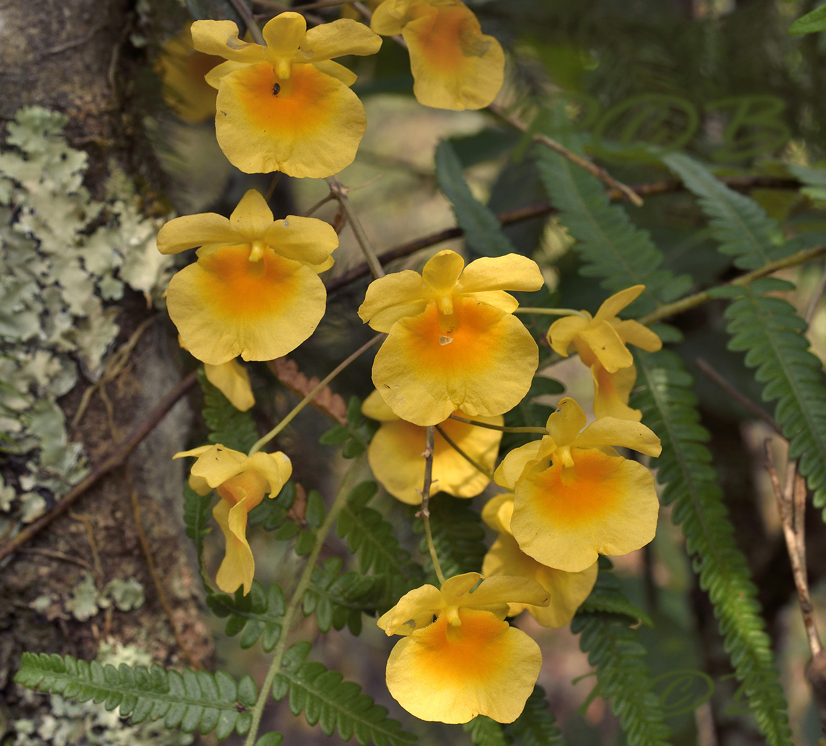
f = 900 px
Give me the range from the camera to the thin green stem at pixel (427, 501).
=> 16.0 cm
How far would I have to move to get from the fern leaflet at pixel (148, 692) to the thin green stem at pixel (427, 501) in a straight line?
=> 6.4 cm
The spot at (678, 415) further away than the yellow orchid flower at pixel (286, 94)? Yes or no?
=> yes
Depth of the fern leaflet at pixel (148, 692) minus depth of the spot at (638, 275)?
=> -4.3 cm
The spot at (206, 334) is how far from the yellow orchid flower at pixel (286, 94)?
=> 4.4 cm
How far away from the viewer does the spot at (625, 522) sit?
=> 15.1 cm
